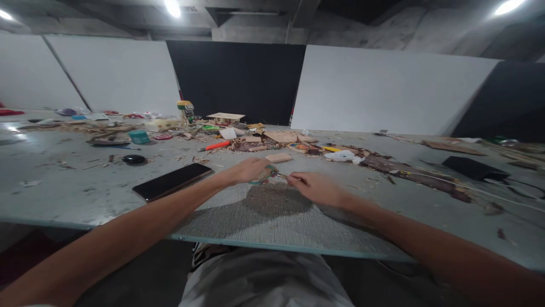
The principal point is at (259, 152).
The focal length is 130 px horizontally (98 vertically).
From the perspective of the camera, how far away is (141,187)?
0.300 m

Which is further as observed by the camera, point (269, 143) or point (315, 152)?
point (269, 143)

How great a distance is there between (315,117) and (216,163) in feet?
5.181

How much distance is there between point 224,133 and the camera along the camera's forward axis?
2.248 ft

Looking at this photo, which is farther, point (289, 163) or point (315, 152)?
point (315, 152)

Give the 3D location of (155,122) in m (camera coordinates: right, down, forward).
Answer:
(-0.546, -0.206, 0.705)

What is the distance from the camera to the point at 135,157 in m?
0.430

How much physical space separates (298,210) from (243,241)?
12.4cm

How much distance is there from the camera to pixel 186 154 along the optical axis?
49.2cm

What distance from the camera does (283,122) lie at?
1.561 metres

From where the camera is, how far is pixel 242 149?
0.566m

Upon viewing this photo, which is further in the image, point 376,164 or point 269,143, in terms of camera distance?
point 269,143

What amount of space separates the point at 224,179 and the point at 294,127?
1.508 meters

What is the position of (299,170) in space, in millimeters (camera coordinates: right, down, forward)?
(126, 74, 428)

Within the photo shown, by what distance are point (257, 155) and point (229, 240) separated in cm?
35.0

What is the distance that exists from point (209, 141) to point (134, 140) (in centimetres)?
29.0

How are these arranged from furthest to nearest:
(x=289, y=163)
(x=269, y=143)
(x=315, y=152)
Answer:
(x=269, y=143) > (x=315, y=152) > (x=289, y=163)

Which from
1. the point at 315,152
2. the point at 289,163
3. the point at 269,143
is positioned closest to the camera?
the point at 289,163

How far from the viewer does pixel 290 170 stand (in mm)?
417

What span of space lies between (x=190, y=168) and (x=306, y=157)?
1.334ft

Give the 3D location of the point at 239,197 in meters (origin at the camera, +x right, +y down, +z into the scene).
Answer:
(-0.047, 0.133, 0.299)

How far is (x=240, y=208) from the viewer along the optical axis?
27.3cm

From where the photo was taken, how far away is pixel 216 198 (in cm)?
29.3
